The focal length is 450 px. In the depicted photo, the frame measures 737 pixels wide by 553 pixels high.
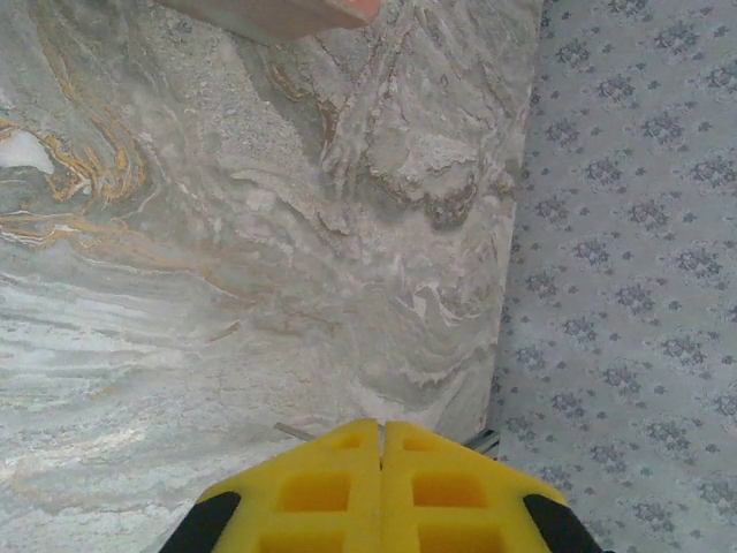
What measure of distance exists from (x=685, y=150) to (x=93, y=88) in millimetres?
652

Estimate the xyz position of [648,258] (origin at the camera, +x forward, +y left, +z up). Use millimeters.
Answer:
(592, -374, 24)

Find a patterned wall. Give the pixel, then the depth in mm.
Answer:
[633, 230], 603 mm

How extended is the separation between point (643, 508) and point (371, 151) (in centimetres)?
58.0

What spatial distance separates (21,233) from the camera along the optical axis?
8.24 inches

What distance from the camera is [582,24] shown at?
65.4 centimetres

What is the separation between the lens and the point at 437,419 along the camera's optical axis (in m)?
0.577

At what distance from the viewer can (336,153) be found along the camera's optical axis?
1.205 feet

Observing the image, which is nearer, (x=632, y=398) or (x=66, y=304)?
(x=66, y=304)

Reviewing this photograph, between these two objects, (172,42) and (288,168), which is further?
(288,168)

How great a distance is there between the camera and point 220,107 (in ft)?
0.919

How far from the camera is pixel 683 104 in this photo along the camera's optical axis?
0.577m

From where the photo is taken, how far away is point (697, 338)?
0.558 m

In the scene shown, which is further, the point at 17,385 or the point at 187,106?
the point at 187,106

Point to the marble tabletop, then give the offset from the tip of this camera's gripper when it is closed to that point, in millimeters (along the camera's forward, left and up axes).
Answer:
(232,255), offset (210, 92, 49)

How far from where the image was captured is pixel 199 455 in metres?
0.305

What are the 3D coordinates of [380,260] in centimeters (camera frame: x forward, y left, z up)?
(43.4, -1.4, 1.5)

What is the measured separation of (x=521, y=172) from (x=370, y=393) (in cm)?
42.9

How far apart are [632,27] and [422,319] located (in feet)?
1.663

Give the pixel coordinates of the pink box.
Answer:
[289,13]
